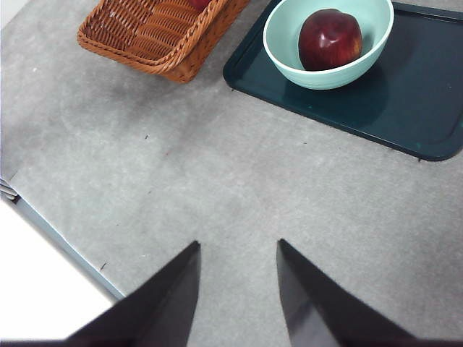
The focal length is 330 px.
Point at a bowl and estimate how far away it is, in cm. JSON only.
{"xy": [289, 55], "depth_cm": 35.7}
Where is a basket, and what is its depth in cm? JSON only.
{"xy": [155, 37], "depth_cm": 46.7}
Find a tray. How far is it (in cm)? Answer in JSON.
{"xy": [406, 95], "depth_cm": 31.5}
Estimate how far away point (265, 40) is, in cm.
32.3
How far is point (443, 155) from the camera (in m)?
0.28
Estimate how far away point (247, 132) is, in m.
0.36
